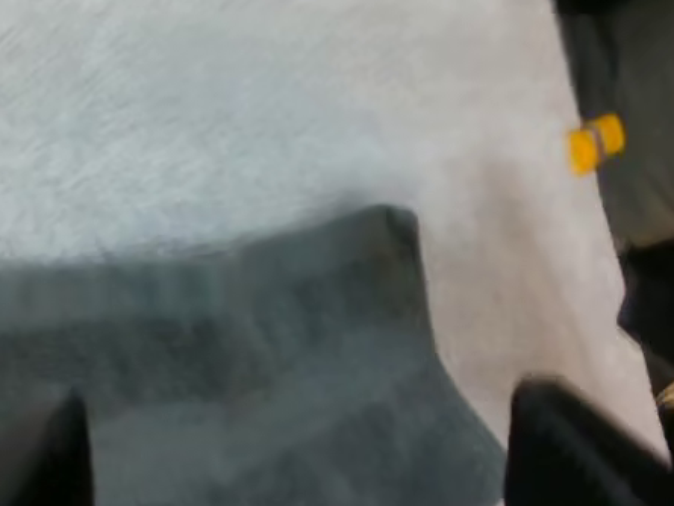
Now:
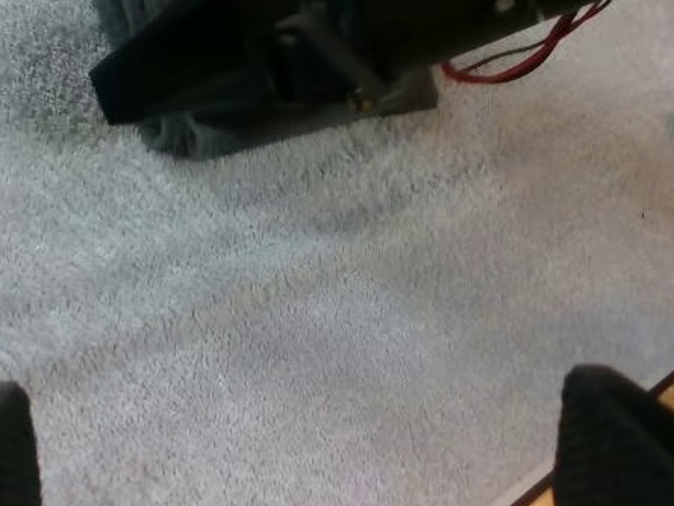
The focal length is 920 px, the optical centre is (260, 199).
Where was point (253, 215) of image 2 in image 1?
out of view
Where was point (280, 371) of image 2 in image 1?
out of view
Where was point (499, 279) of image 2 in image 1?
out of view
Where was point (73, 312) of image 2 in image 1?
out of view
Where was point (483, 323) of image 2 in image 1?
out of view
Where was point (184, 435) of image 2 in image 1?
out of view
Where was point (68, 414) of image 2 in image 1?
out of view
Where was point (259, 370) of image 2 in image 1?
out of view
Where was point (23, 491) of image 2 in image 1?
on the gripper
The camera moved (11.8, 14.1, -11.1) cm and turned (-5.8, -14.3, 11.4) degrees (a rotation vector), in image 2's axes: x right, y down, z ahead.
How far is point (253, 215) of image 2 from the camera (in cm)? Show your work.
Same point in image 1: out of view, so can't triangulate
Depth by eye ≈ 38.8 cm
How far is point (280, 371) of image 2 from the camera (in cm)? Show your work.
Same point in image 1: out of view, so can't triangulate
Depth by eye ≈ 37.4 cm
